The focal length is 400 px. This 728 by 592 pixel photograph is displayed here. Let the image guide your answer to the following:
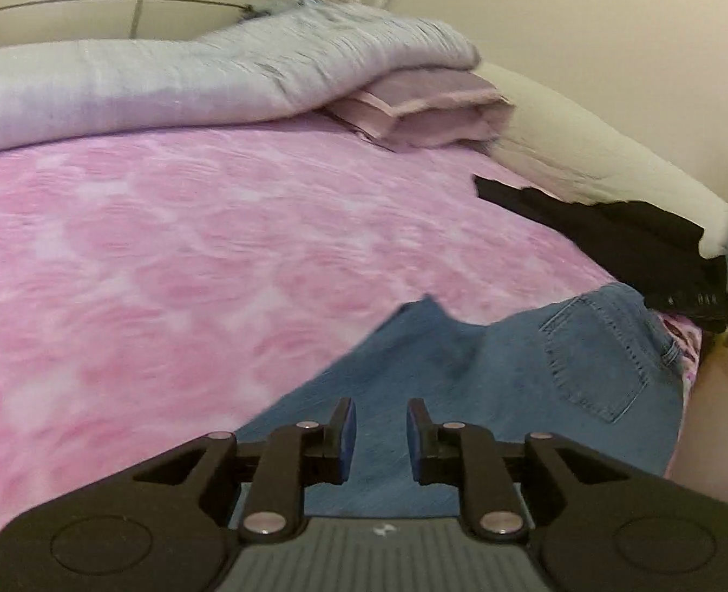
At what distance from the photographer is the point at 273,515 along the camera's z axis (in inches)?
2.41

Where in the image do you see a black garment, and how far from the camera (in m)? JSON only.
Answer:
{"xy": [607, 229], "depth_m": 0.674}

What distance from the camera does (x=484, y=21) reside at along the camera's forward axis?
102.8cm

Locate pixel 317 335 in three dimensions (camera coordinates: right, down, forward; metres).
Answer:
(-0.037, 0.031, 0.318)

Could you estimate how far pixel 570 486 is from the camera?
0.206ft

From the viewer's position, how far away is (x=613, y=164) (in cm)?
81.0

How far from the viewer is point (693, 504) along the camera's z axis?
4.7cm

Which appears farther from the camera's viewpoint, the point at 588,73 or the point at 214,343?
the point at 588,73

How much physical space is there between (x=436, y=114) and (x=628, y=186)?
19.62 inches

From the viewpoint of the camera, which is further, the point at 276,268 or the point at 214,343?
the point at 276,268

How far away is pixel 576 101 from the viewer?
3.115 feet

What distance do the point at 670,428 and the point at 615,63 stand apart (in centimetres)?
107.1

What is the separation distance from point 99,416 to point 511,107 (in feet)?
3.514

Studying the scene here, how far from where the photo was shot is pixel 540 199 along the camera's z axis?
734 millimetres

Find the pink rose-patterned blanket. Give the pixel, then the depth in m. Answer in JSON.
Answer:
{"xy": [175, 266], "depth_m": 0.334}

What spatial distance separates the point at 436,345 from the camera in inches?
11.92

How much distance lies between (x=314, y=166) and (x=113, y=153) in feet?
1.051

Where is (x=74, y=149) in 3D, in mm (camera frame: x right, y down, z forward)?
(-441, -225, 459)

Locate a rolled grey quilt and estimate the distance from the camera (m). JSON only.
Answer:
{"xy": [175, 83], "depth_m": 0.563}

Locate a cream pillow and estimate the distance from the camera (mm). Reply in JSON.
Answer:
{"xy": [596, 148], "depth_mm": 832}

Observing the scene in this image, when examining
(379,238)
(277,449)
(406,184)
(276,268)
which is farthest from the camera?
(406,184)
